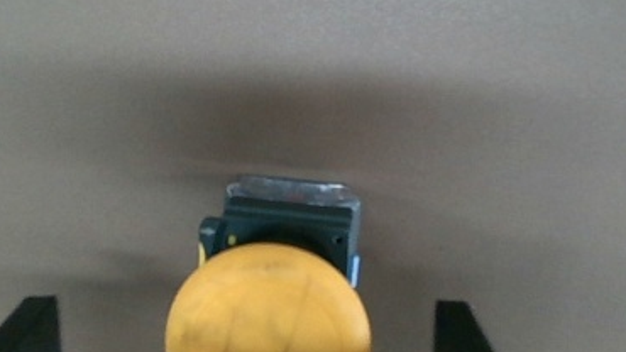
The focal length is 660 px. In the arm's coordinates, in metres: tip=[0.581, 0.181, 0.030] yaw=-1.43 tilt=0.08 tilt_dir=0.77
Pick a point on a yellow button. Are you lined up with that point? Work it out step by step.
Yellow button: pixel (268, 341)
Going straight down, the gripper lands at: (253, 318)
Gap right in the picture ≈ 0.007 m
Gap up in the picture ≈ 0.013 m (measured parallel to the ground, though from here the point appears below the landing spot)
Picture right, in the arm's axes = (cos(yaw), sin(yaw)) = (cos(-1.43), sin(-1.43)) = (0.140, -0.990)
Picture up, in the arm's axes = (-sin(yaw), cos(yaw)) = (0.990, 0.140)
Move = gap right · picture right + gap up · picture up = 0.007 · (0.140, -0.990) + 0.013 · (0.990, 0.140) = (0.014, -0.005) m
Target = tip + move = (0.581, 0.181) + (0.014, -0.005) = (0.595, 0.176) m
Distance to move = √(0.014² + (-0.005)²) = 0.015 m
Lined up (within 0.02 m)? 0.015 < 0.02, so yes
